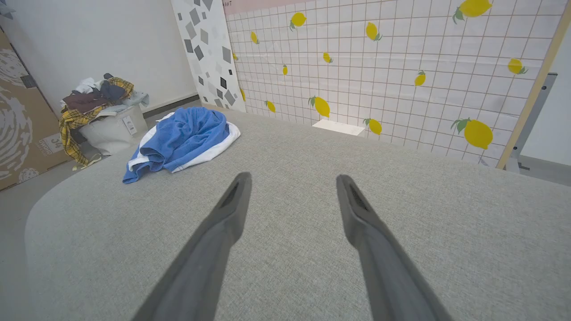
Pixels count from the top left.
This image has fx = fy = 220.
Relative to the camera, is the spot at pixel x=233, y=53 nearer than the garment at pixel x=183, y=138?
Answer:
no
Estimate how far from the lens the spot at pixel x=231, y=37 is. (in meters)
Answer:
around 1.158 m
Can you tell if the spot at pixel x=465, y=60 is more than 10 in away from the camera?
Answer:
yes
